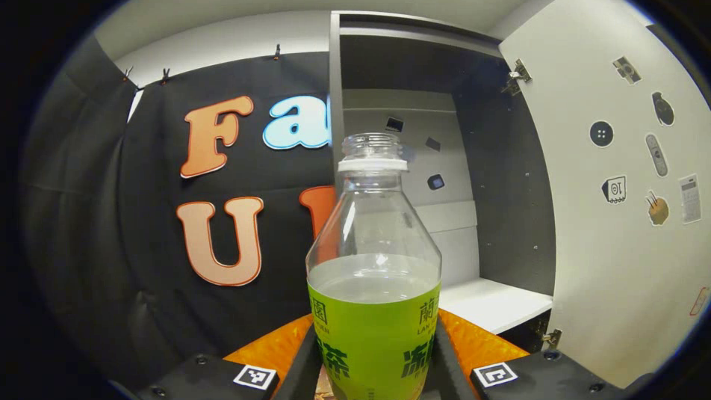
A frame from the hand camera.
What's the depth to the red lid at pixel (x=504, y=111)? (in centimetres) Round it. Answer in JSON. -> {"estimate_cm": null}
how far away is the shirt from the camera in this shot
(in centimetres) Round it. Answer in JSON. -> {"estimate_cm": null}
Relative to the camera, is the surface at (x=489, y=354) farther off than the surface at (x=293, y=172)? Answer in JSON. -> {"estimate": false}
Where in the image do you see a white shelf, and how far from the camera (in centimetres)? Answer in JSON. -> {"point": [492, 303], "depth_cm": 37}
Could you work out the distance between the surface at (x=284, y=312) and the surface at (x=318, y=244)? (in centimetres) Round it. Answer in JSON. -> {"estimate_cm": 66}
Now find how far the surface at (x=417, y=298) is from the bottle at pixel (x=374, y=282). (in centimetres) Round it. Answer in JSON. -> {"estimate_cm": 2}
